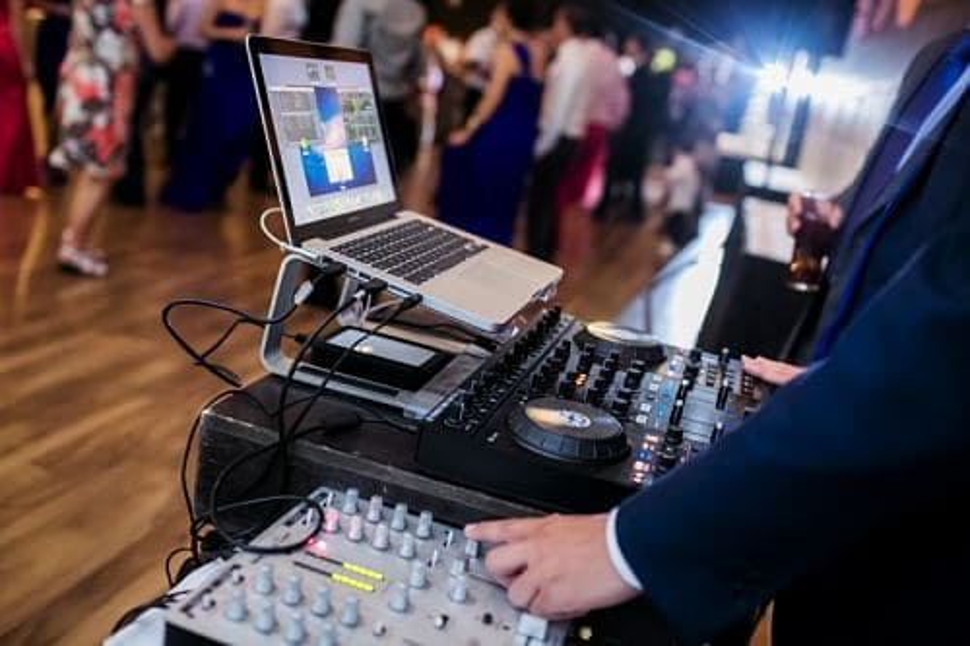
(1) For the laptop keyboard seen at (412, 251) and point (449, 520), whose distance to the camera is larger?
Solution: The laptop keyboard seen at (412, 251)
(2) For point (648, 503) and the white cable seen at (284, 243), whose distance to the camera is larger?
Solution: The white cable seen at (284, 243)
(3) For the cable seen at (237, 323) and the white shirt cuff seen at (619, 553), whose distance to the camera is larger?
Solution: The cable
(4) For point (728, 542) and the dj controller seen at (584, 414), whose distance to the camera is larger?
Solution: The dj controller seen at (584, 414)
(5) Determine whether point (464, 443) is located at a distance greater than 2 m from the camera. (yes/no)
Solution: No
